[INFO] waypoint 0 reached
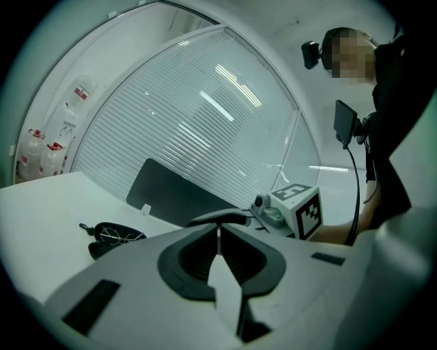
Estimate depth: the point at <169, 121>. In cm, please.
43.2 cm.
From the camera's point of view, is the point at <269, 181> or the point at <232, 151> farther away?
The point at <269, 181>.
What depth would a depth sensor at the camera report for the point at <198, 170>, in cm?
53.9 cm.
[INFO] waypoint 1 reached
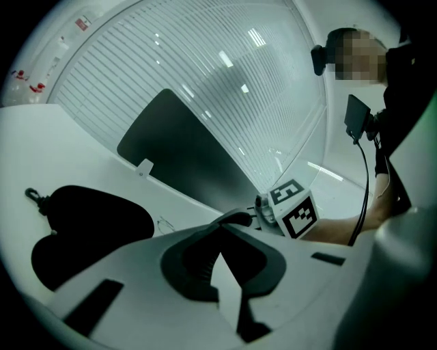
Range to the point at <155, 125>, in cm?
23.8 cm.
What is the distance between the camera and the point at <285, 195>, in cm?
13.7 cm.
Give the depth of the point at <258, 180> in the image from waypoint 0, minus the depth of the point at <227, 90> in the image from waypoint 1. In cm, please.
41.2 cm.
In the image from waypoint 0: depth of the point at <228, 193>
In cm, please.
63.4 cm.
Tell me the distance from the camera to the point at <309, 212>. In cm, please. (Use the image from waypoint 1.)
11.0 cm.
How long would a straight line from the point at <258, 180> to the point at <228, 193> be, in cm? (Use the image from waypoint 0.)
25.9 cm.
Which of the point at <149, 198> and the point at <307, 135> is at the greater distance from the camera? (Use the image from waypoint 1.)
The point at <307, 135>.
